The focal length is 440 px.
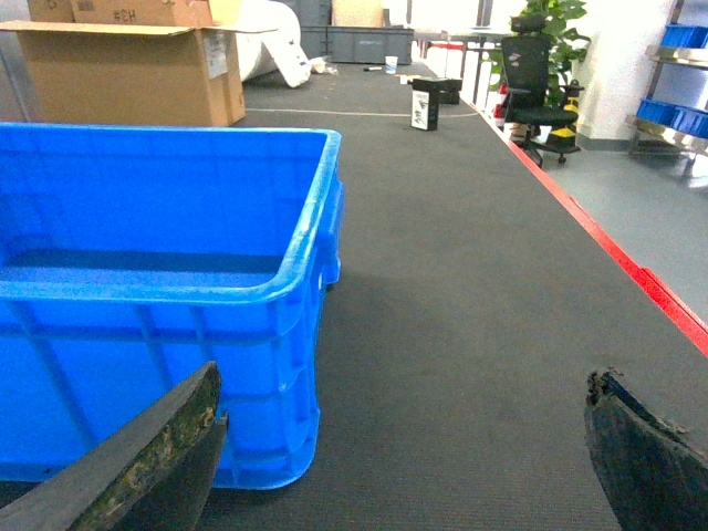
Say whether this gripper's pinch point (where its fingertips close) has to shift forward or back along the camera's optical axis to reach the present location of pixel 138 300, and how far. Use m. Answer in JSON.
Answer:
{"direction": "forward", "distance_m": 0.108}

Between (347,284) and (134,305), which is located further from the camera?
(347,284)

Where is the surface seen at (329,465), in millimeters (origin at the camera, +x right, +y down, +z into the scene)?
(-25, 142, 328)

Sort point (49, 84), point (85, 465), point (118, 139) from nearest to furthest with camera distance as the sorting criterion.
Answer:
point (85, 465)
point (118, 139)
point (49, 84)

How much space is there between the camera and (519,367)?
1.377 feet

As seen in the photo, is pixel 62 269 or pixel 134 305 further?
pixel 62 269

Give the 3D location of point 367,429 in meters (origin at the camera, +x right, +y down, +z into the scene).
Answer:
(0.004, 0.125, 0.354)

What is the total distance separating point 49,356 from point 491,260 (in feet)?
1.694

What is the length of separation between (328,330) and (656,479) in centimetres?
39.5

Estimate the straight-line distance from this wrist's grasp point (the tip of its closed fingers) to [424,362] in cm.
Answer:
33.3

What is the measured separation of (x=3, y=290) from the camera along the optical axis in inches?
8.37

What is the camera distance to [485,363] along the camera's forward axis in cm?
42.5

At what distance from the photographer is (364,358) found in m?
0.425

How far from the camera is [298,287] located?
23.6cm

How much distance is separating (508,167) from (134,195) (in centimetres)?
77.1

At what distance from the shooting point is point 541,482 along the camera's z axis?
317mm

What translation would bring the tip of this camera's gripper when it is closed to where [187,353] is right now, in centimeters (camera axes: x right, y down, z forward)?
(-10.3, 2.0, 13.6)

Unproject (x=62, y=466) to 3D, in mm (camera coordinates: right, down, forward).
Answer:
(-200, 128, 293)

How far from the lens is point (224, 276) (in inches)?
20.65

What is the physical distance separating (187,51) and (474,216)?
31.48 inches

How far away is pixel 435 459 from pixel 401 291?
23.6 centimetres

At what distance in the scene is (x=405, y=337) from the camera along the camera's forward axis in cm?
45.6

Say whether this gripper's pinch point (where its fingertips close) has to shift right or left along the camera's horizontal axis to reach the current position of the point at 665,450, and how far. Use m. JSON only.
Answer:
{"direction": "right", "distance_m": 0.044}

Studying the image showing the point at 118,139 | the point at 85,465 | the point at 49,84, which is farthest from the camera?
the point at 49,84

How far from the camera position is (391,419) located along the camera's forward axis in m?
0.363

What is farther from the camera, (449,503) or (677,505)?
(449,503)

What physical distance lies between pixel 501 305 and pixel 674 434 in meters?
0.449
